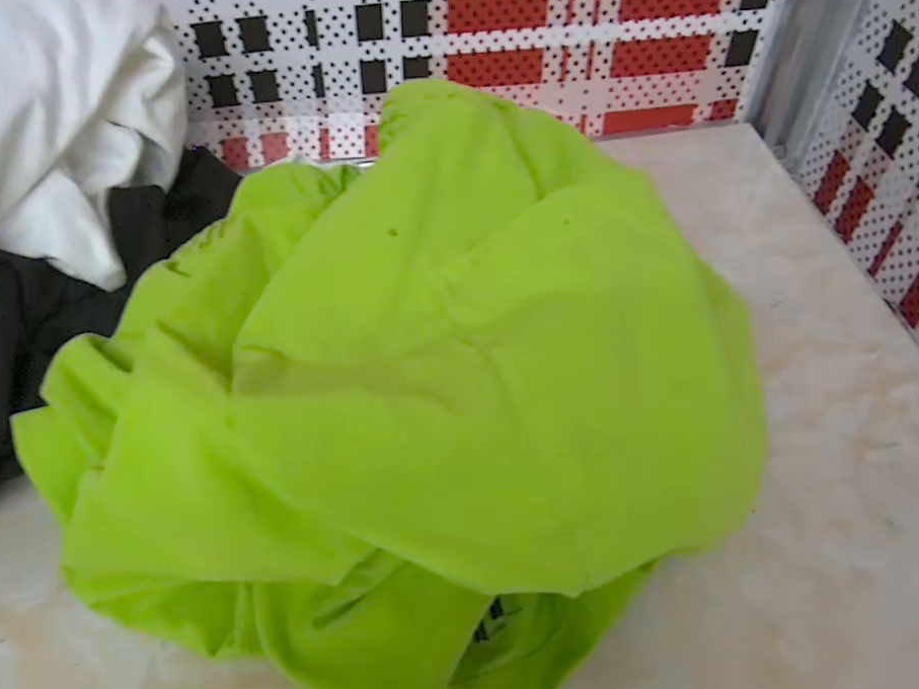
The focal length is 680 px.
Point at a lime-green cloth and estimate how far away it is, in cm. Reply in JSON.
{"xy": [395, 397], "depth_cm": 19.3}
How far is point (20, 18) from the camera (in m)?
0.32
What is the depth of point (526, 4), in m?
0.45
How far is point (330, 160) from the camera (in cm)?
52.2
